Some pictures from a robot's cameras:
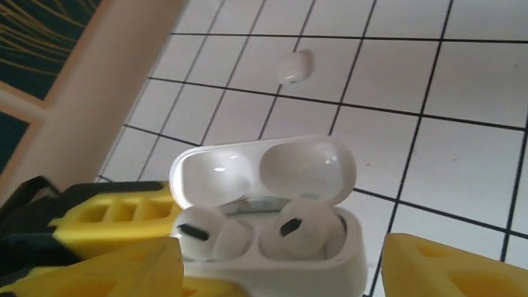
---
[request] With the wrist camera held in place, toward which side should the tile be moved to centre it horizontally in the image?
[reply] Left.
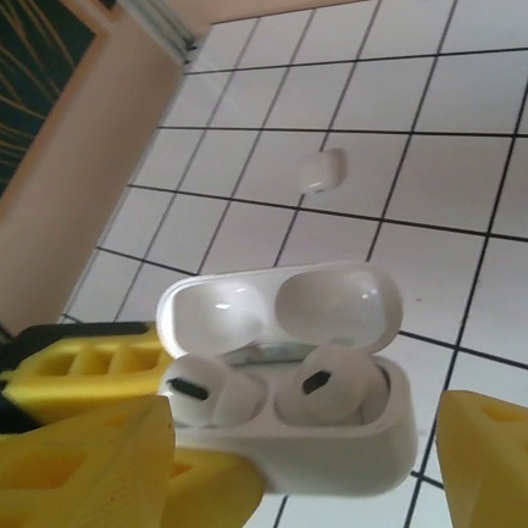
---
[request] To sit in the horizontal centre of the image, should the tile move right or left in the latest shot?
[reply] Left.
